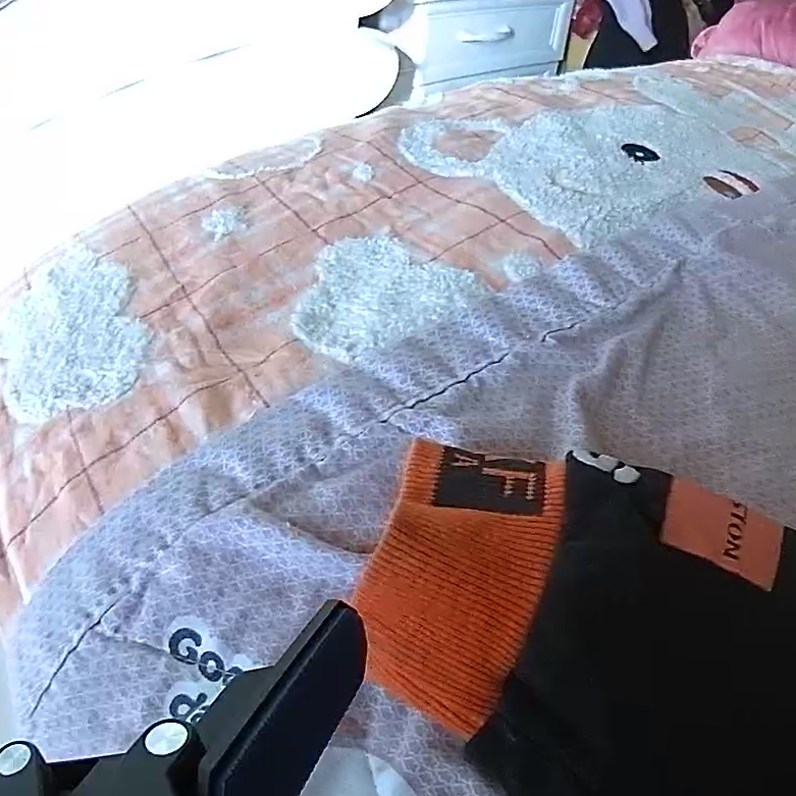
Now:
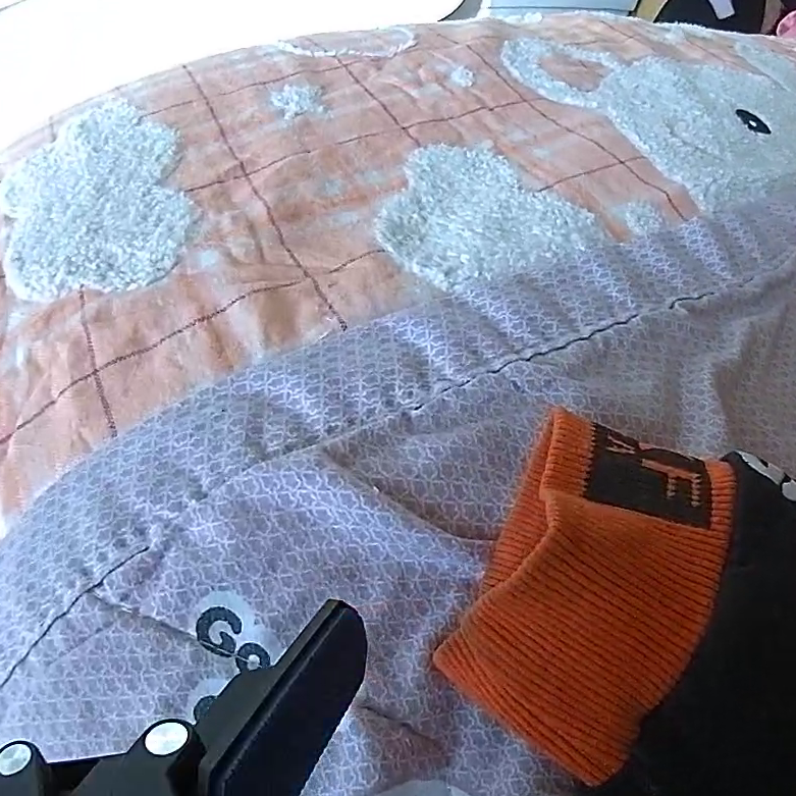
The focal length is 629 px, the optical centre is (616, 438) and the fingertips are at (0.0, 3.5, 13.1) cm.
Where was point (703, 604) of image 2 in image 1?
[537, 577]
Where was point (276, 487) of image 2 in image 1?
[217, 533]
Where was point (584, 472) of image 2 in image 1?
[432, 485]
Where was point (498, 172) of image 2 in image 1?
[394, 253]
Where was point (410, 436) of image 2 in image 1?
[316, 482]
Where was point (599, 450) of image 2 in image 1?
[446, 466]
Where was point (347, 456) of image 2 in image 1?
[268, 503]
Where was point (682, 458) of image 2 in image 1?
[523, 463]
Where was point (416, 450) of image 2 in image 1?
[321, 492]
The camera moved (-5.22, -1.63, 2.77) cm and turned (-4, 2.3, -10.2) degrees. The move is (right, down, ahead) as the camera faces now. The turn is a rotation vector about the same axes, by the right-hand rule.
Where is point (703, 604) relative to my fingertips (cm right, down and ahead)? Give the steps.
Match in image 1: (537, 577)
Lens distortion: small
Corrected for the turn = (537, 577) rotated by (4, -2.3, 10.2) degrees = (493, 514)
Disparity in x = 493 − 703 = -210 px
Pixels from centre = 493 − 616 = -123 px
Depth = (focal length × move right − pixels from centre × move ahead) / disparity = (629 × (-5.22) − (-123) × 2.77) / (-210) = (-3283.38 − (-340.71)) / (-210) = -2942.67 / (-210) = 14.0 cm
Right of the camera = (x − centre x) × depth / focal length = (703 − 616) × 14.0 / 629 = 1.9 cm
Down from the camera = (y − centre y) × depth / focal length = (604 − 438) × 14.0 / 629 = 3.7 cm
Offset = (right, down, depth) − fingertips = (1.9, 3.7, 14.0) − (0.0, 3.5, 13.1) = (1.9, 0.2, 0.9) cm
Between the fingers? maybe
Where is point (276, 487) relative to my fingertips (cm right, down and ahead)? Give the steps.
Match in image 1: (217, 533)
Lens distortion: too large to triangulate
Estimated depth ≈ 13.8 cm
Right of the camera ≈ -8.3 cm
Down from the camera ≈ 1.2 cm
Offset = (right, down, depth) − fingertips = (-8.3, 1.2, 13.8) − (0.0, 3.5, 13.1) = (-8.3, -2.3, 0.7) cm
Between the fingers? no
